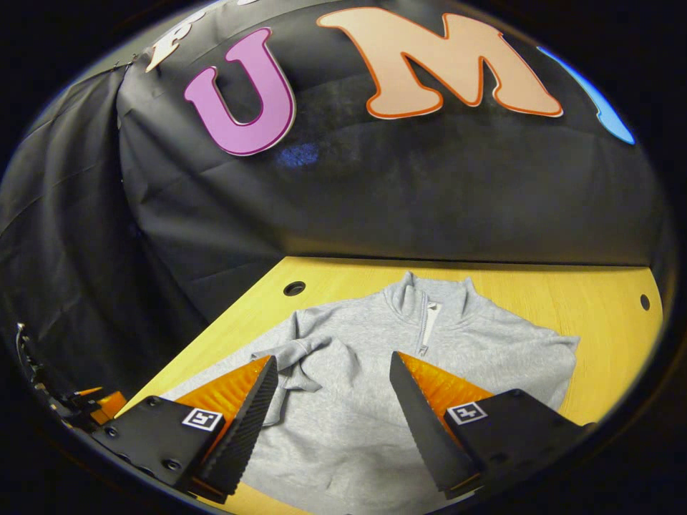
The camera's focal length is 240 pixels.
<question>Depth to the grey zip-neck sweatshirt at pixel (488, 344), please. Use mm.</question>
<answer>Maybe 249 millimeters.</answer>
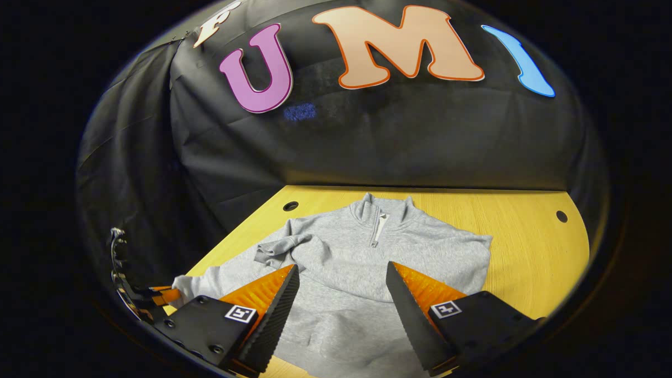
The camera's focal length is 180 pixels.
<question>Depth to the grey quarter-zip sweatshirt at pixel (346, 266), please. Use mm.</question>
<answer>Maybe 305 millimeters.</answer>
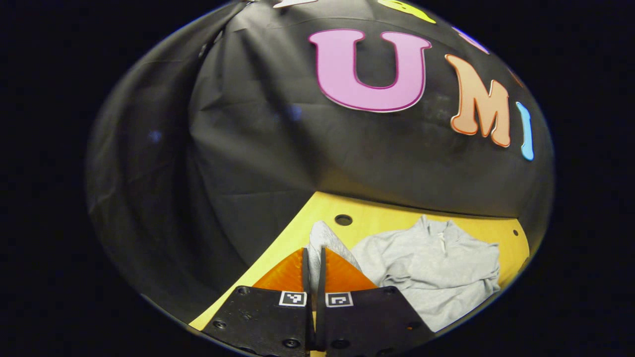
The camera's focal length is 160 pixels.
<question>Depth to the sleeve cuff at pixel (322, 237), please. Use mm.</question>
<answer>Maybe 146 millimeters.</answer>
